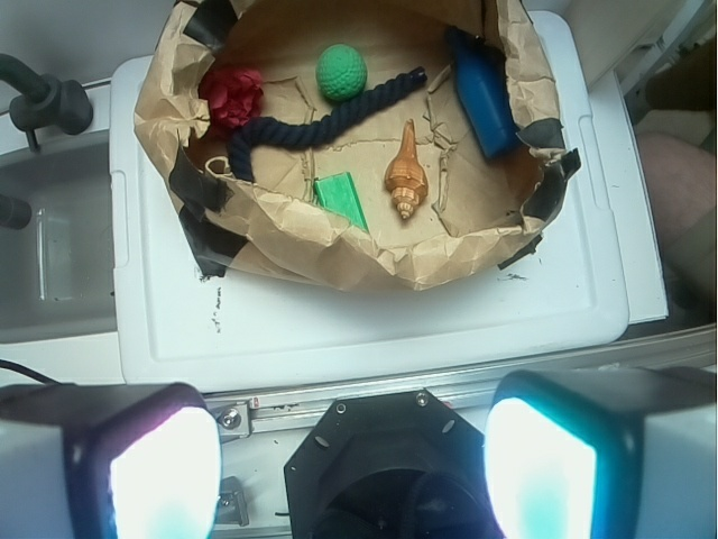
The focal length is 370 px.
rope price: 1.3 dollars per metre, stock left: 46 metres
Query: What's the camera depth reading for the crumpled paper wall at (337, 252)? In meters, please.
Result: 0.170 m
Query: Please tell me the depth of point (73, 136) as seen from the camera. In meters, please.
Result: 0.306 m
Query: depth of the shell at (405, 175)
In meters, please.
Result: 0.252 m
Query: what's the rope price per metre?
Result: the rope costs 1.3 dollars per metre.
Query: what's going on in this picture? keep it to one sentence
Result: a gripper camera looks down at a crumpled brown container on a white plastic lid, holding a few things like a dark rope, a green ball, a spiral shell and a blue bottle-shaped object.
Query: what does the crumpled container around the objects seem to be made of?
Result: brown paper
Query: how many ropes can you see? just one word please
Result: one
